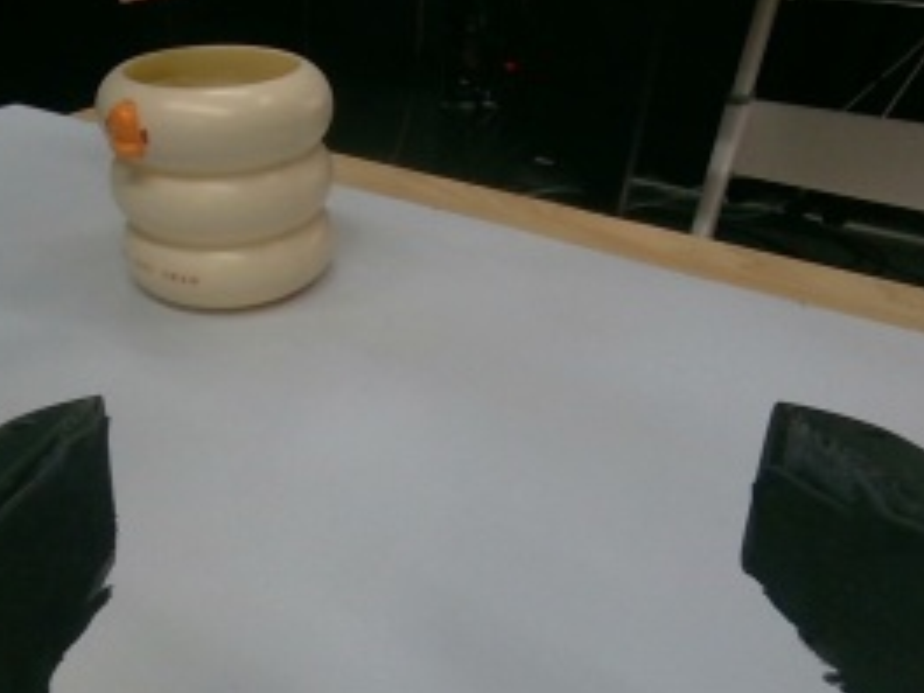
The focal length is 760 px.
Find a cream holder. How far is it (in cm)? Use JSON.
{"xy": [215, 110], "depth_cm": 29.9}
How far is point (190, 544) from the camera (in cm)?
23.9
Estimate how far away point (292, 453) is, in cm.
27.4
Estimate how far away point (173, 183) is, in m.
0.316
